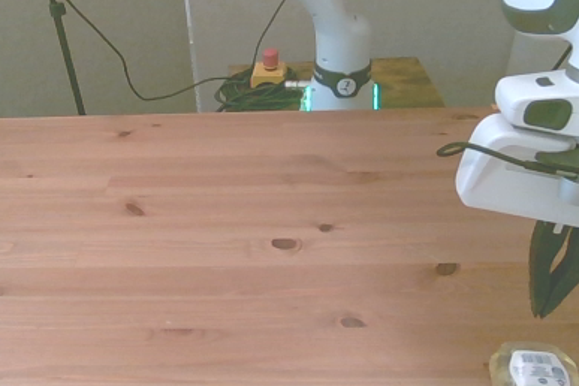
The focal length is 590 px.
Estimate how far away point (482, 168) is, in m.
0.473
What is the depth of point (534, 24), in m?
0.476
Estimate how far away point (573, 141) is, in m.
0.451
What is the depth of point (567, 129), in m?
0.435
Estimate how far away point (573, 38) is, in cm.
45.5
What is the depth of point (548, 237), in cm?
49.2
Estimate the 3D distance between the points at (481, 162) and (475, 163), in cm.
0.5
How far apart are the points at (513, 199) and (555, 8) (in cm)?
15.1
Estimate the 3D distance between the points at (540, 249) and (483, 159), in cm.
10.2
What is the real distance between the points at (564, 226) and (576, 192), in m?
0.035
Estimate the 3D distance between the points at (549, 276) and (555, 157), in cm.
11.0
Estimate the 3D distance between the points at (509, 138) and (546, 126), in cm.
2.8
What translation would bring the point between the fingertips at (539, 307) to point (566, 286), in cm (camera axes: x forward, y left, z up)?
-2.4, -1.1, 2.4
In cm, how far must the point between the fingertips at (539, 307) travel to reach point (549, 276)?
4.1
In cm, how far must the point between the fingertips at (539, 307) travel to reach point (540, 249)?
6.5
